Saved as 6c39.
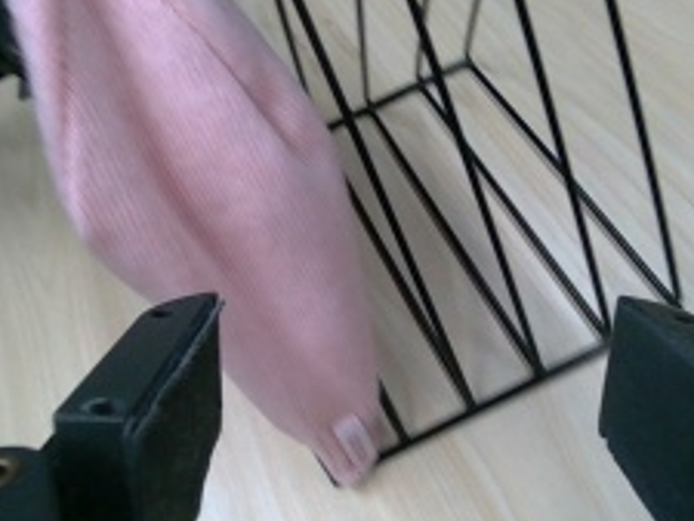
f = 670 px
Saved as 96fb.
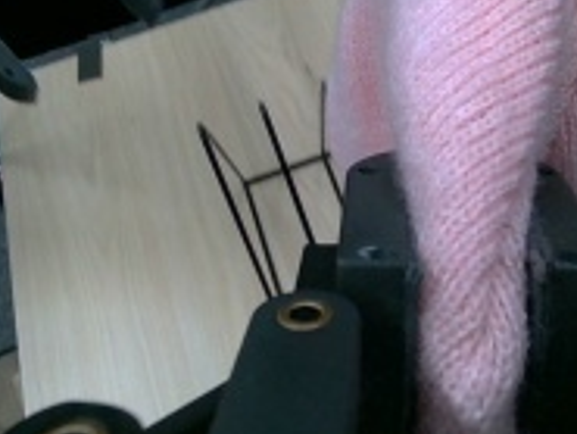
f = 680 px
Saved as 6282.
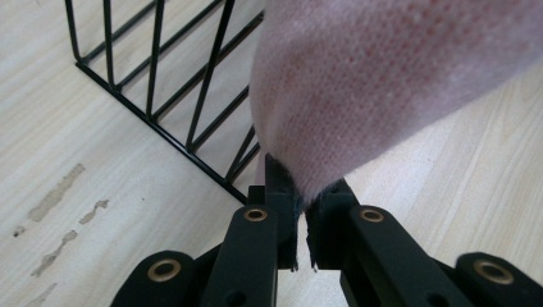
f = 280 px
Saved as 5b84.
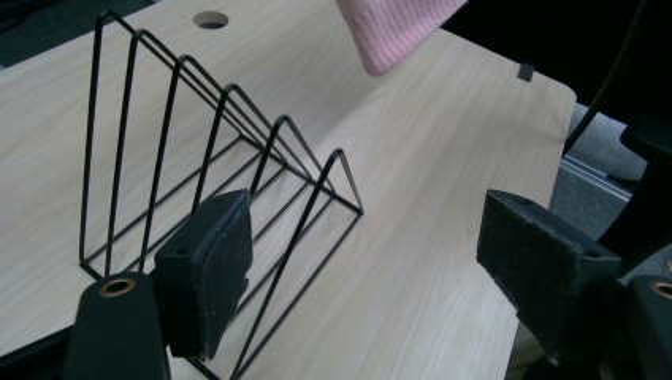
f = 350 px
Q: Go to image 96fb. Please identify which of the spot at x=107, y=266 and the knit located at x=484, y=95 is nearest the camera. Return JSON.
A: {"estimate": "knit located at x=484, y=95"}
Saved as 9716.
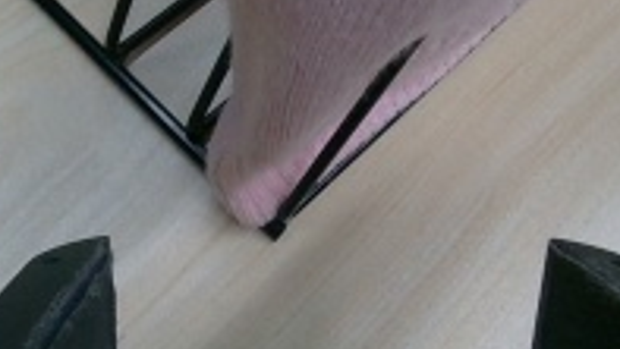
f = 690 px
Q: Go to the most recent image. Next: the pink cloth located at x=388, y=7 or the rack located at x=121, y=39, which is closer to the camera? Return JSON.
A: {"estimate": "pink cloth"}
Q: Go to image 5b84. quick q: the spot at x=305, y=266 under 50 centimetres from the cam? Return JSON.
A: {"estimate": true}
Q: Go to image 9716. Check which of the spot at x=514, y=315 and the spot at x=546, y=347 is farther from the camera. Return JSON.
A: {"estimate": "spot at x=514, y=315"}
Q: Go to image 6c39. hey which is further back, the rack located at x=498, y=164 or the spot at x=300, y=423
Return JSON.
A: {"estimate": "rack located at x=498, y=164"}
